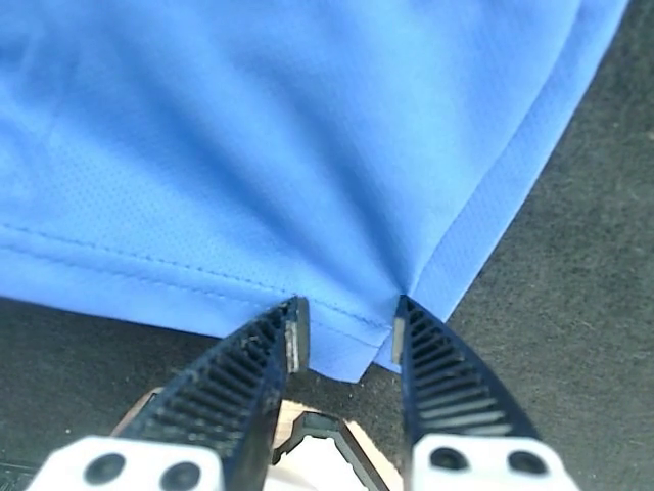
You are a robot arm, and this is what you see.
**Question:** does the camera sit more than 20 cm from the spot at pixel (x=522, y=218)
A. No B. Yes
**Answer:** A

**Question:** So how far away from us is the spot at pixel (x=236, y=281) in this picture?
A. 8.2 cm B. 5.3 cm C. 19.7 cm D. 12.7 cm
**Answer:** D

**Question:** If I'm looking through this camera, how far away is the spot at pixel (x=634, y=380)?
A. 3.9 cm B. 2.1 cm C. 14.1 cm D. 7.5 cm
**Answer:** C

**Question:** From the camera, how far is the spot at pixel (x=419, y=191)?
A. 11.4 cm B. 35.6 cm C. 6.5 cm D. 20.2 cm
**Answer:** A

